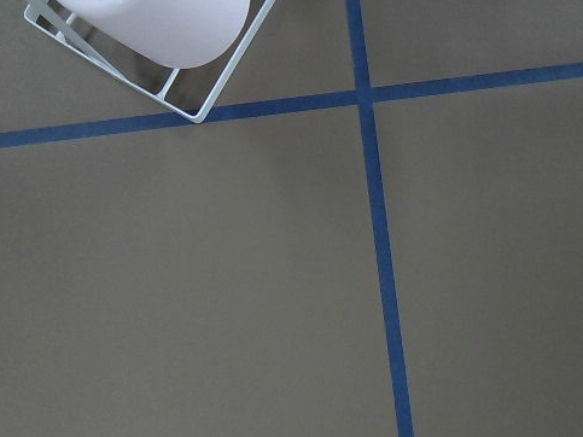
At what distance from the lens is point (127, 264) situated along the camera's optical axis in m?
0.374

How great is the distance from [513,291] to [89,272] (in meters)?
0.280

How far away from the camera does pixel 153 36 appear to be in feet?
0.827

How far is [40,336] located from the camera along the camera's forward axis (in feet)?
1.225

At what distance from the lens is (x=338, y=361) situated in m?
0.366

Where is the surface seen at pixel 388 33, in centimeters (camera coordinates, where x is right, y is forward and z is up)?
(6.4, 37.6, 12.3)

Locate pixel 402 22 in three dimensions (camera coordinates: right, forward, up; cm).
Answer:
(7.4, 37.6, 13.0)

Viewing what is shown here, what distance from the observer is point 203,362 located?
369mm

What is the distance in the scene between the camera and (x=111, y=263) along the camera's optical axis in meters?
0.374

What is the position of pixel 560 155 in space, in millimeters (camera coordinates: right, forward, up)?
(178, 368, 42)

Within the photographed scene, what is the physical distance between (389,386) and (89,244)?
21.9 centimetres

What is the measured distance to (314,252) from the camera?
37.0 cm

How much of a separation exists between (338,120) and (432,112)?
0.063 meters

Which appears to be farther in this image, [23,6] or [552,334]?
[23,6]

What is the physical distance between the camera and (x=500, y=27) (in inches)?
14.71

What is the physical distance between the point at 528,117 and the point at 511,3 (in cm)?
7.8

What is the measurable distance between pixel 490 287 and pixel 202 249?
19.2cm

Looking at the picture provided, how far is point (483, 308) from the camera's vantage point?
0.364 m

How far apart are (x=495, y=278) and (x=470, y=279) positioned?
1.7cm
